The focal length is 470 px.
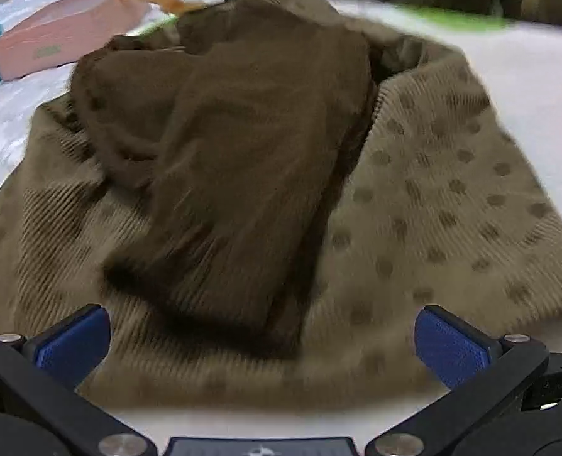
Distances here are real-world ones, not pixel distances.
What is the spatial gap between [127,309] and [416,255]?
14.0 centimetres

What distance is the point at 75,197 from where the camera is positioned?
290mm

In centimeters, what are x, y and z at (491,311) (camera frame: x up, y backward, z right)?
(-3.4, -17.5, 8.5)

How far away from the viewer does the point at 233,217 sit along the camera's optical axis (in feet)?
0.72

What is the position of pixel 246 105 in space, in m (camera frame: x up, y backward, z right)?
(0.076, -0.285, -0.021)

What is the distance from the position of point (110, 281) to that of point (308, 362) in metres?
0.09

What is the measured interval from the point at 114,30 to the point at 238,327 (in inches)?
21.21

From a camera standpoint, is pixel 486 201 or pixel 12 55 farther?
pixel 12 55

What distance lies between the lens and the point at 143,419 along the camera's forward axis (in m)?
0.19

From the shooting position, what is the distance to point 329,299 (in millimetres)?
202

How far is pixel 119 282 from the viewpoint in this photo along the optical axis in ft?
0.64

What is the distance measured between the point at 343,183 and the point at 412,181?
0.04 metres

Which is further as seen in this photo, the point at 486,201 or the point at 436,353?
the point at 486,201

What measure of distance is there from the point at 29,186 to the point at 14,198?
0.03 m

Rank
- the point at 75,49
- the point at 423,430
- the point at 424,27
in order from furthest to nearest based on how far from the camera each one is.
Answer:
the point at 75,49 → the point at 424,27 → the point at 423,430

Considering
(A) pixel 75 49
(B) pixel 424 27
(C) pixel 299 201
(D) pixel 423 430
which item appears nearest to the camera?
(D) pixel 423 430

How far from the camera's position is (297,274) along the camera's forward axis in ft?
0.69

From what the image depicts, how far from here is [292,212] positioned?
0.22m

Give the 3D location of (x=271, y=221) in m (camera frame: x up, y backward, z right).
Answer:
(0.003, -0.219, -0.004)

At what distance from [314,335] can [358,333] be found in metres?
0.02

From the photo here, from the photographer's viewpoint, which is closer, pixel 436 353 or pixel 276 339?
pixel 436 353

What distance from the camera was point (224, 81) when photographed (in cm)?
30.7

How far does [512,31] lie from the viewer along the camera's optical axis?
1.213 feet
